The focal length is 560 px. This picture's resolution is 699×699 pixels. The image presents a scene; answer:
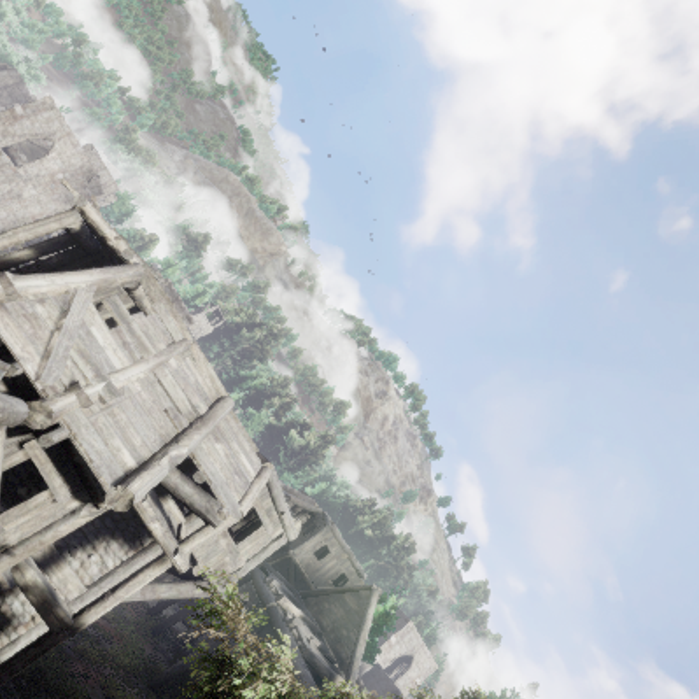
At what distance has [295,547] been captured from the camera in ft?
119

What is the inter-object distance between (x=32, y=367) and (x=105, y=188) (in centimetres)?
7243

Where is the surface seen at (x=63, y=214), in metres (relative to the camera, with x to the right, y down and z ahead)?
(-7.81, -3.75, 17.03)

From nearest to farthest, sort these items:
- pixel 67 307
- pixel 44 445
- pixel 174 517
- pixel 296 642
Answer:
pixel 44 445
pixel 67 307
pixel 174 517
pixel 296 642

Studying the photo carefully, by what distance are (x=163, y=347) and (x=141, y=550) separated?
593cm

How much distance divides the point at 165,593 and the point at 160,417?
609 cm

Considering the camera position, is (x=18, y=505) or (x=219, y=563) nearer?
(x=18, y=505)

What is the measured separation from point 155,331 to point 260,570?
1709 centimetres

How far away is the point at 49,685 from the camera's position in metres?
18.2

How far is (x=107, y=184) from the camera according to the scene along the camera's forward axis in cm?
7688

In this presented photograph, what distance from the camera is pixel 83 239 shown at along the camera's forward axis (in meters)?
18.8

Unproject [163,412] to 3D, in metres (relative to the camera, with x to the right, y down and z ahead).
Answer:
(-4.52, 1.59, 14.83)

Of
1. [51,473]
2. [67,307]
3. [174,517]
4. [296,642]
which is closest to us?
[51,473]

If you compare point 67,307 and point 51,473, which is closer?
point 51,473

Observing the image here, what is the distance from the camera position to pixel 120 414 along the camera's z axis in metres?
13.4

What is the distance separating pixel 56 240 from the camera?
1897 centimetres

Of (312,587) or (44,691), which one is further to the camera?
(312,587)

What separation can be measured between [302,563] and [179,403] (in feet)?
78.1

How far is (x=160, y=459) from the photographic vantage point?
522 inches

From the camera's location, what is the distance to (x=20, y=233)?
16.7 meters

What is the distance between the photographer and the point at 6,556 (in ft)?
39.1

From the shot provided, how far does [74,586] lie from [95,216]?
10.2 m

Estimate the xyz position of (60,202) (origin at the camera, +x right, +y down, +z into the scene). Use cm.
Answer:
(-2104, -1089, 4534)
